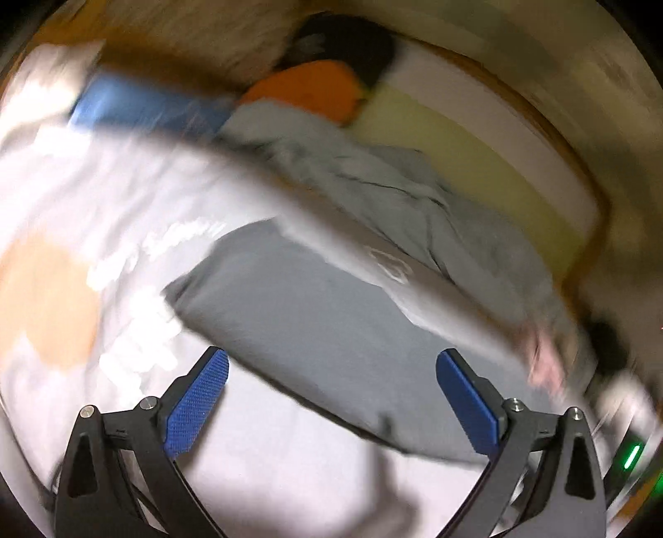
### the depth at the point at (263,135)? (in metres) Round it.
0.59 m

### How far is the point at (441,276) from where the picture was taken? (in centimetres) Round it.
60 cm

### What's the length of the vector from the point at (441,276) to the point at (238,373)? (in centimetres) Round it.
58 cm

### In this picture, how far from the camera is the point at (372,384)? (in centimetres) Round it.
15 cm

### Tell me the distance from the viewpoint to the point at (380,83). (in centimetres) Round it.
91 cm

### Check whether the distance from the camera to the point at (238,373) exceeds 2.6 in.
yes

